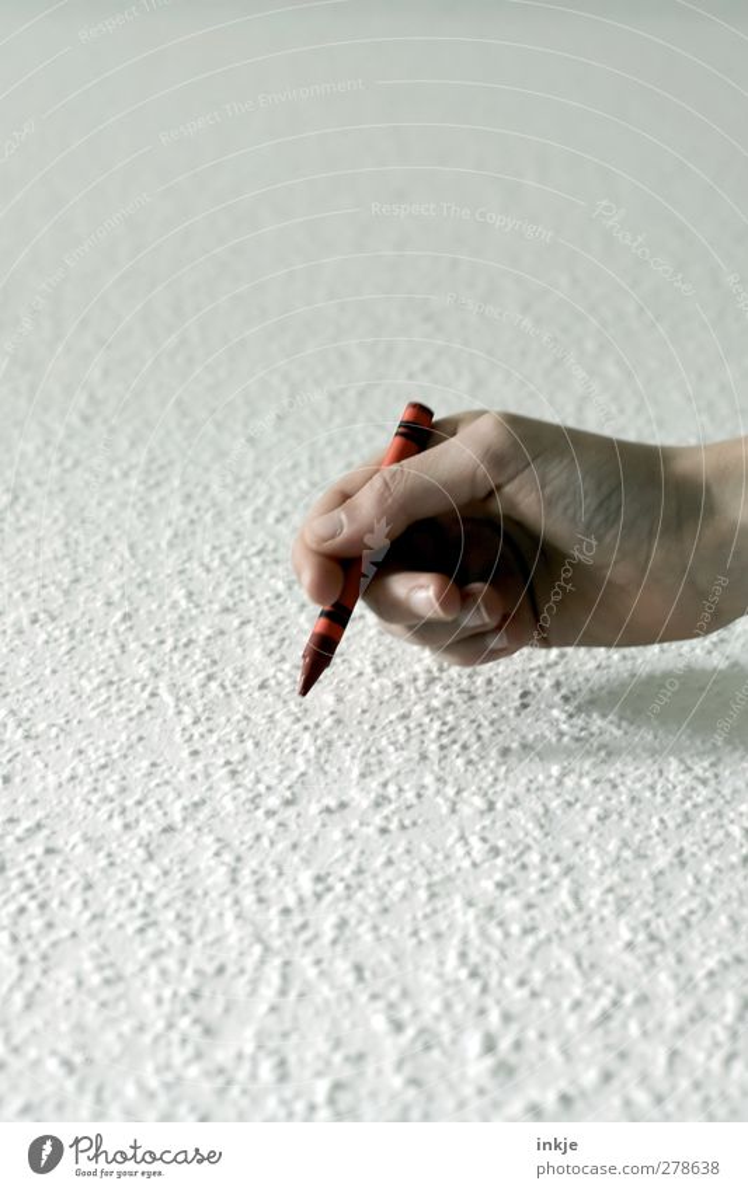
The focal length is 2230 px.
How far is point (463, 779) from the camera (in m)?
0.603
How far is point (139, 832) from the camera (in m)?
0.588
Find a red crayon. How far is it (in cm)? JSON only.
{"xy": [352, 581], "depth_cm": 63.0}
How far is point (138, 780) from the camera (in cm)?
60.7
